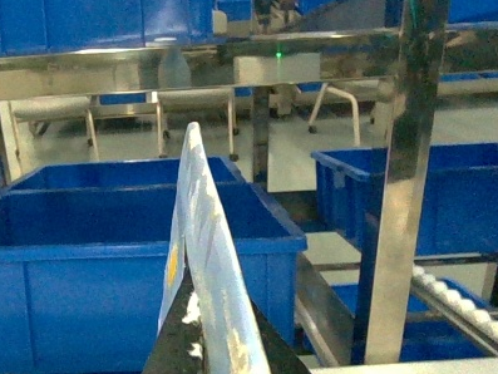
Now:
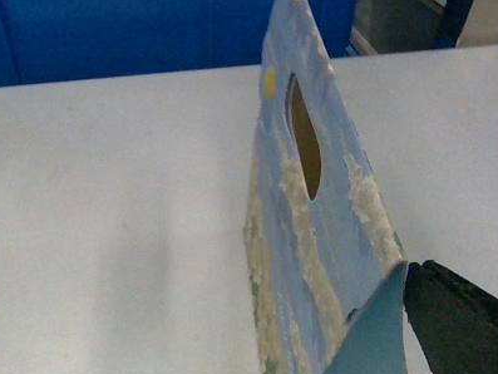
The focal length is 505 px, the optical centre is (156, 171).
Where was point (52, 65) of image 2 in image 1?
[62, 355]
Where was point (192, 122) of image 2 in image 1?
out of view
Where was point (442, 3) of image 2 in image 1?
[357, 314]
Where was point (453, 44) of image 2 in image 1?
[362, 357]
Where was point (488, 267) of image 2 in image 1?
out of view
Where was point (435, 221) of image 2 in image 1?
out of view
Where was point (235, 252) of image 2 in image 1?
out of view
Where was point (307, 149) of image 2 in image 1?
out of view
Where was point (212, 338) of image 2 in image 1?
out of view
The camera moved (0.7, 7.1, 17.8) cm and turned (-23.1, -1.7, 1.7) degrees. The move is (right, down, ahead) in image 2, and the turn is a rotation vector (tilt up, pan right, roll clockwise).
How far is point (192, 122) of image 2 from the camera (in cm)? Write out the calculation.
Same point in image 1: out of view, so can't triangulate
Depth by eye ≈ 36.8 cm
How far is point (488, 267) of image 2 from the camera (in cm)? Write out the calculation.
Same point in image 1: out of view, so can't triangulate
Depth by eye ≈ 26.2 cm
